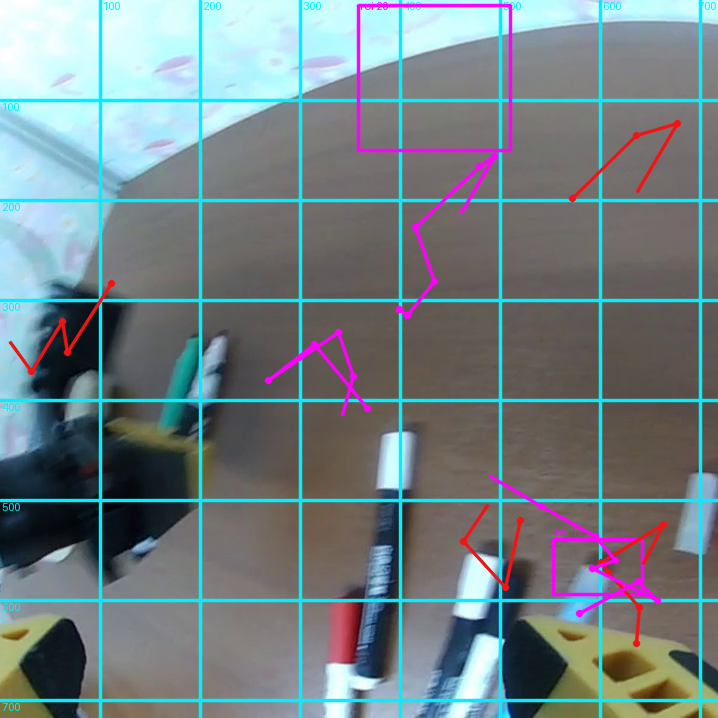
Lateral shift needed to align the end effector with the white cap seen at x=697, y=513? Right: 17.5 cm.
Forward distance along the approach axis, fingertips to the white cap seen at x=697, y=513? 6.4 cm.
